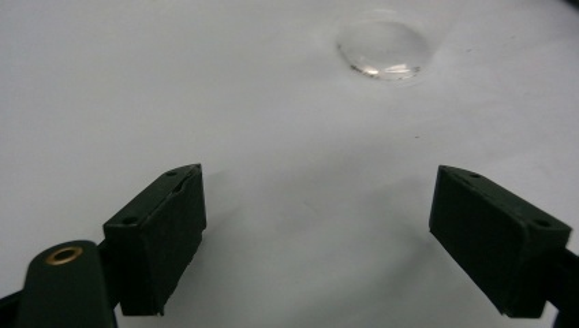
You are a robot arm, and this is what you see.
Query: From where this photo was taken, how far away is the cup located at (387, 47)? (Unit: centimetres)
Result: 15.7 cm.
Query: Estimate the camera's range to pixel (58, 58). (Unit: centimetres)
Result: 15.4 cm.
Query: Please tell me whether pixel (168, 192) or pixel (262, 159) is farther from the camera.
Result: Pixel (262, 159).
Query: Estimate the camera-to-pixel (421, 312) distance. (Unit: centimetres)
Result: 9.5 cm.
